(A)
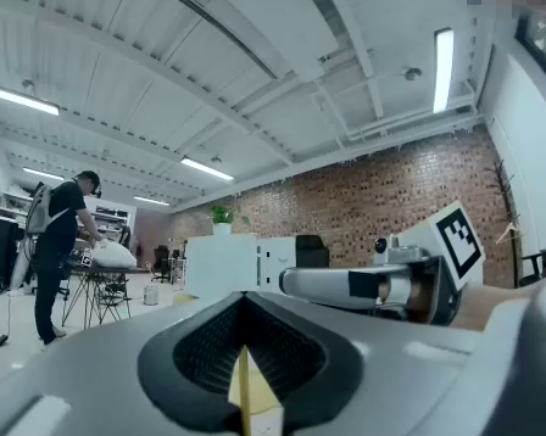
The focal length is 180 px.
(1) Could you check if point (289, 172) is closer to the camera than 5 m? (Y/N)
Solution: Y
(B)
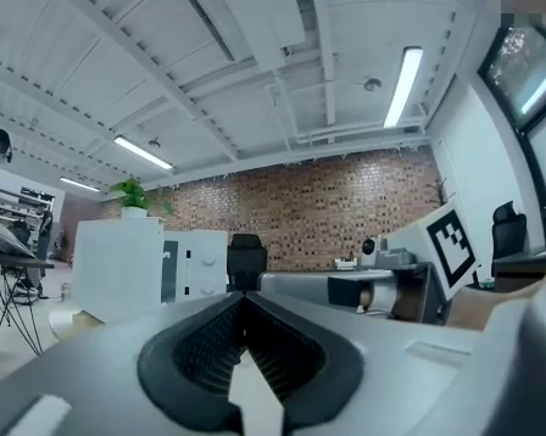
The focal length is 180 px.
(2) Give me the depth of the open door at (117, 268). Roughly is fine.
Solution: About 0.3 m.
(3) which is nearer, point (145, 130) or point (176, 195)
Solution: Should be point (145, 130).
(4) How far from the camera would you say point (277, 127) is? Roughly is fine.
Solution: 2.8 m from the camera.
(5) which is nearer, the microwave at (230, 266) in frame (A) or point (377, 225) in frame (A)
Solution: Going with the microwave at (230, 266) in frame (A).
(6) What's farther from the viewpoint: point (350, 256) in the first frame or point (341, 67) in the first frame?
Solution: It would be point (350, 256) in the first frame.
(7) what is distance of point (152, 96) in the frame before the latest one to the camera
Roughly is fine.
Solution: Close to 1.9 m.
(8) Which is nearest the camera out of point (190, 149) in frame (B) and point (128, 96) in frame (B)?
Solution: Closer: point (128, 96) in frame (B)
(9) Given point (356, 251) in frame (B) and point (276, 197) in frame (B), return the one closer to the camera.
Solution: Point (356, 251) in frame (B).
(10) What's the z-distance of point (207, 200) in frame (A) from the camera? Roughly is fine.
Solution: I'd say 4.8 m.
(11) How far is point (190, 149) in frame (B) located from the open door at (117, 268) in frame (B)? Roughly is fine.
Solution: They're about 3.5 m apart.
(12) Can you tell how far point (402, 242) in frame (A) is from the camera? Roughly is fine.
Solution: I'd say 0.2 m.
